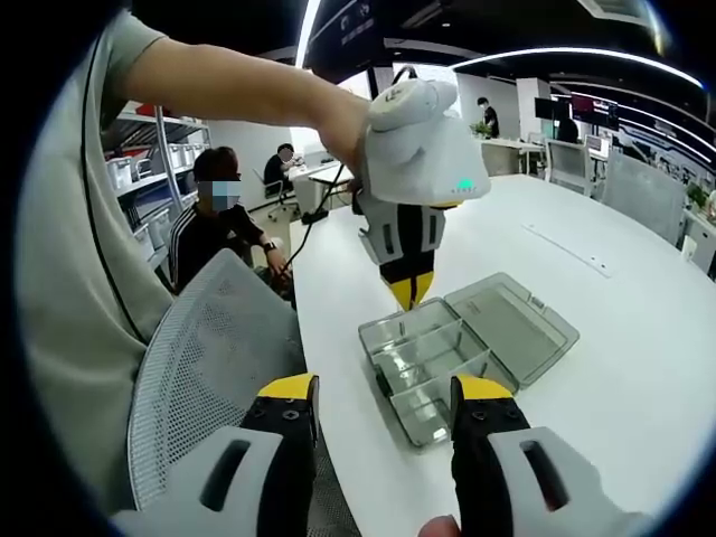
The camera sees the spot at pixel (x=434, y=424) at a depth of 0.20 m.
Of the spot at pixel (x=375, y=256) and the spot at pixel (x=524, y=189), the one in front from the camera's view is the spot at pixel (x=375, y=256).
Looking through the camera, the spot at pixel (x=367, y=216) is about 0.18 m away.
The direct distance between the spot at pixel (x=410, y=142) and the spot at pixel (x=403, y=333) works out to 0.25 m.
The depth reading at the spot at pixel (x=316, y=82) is 0.14 m.
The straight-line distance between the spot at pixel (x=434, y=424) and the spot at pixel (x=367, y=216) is 0.21 m.
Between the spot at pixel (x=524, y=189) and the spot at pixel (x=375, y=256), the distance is 0.94 m.
